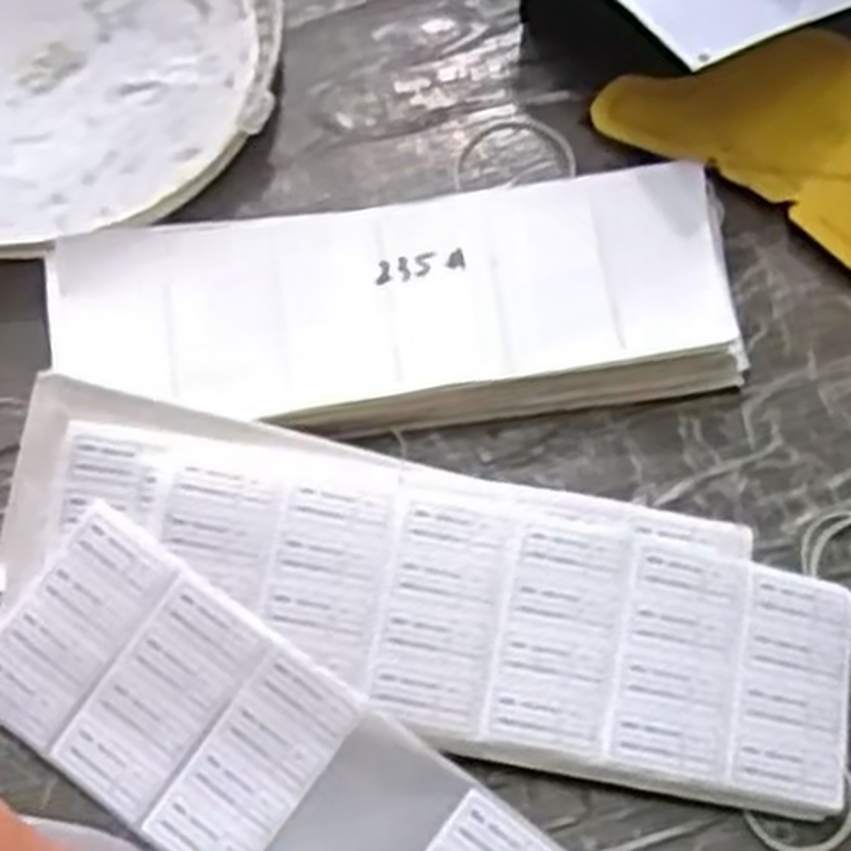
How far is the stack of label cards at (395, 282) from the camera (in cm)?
50.7
